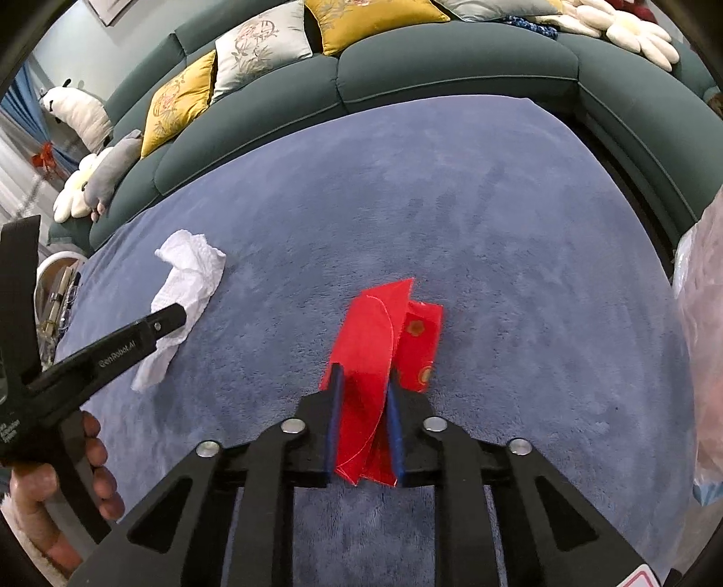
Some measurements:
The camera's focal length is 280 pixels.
**Question:** Where in the image can you see the red paper envelope?
**Answer:** (374, 325)

**Question:** Tell me the distance from the viewpoint to pixel (141, 218). Give it in centimetres. Reply in plain English.
**Answer:** About 35.6 cm from the camera.

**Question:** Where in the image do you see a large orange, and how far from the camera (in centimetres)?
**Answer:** I'd need a view that shows the large orange, and this one doesn't.

